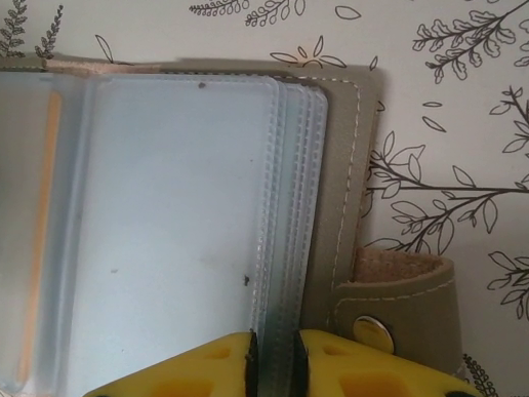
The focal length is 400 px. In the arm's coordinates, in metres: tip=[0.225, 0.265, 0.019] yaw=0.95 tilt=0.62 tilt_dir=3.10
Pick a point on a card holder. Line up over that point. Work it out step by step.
Card holder: at (347, 176)
Where the gripper would land: (277, 349)
Gap right in the image: about 0.017 m
Gap up in the image: about 0.040 m
Image right, in the arm's axes = (cos(yaw), sin(yaw)) = (cos(0.95), sin(0.95)) = (0.582, 0.813)
Image up, in the arm's axes = (-sin(yaw), cos(yaw)) = (-0.813, 0.582)
Move = gap right * image right + gap up * image up = 0.017 * (0.582, 0.813) + 0.040 * (-0.813, 0.582) = (-0.023, 0.037) m
Goal = tip + move = (0.225, 0.265) + (-0.023, 0.037) = (0.202, 0.302) m
Distance to move = sqrt((-0.023)^2 + 0.037^2) = 0.044 m
Lined up before moving (within 0.02 m)? 0.044 >= 0.02, so no
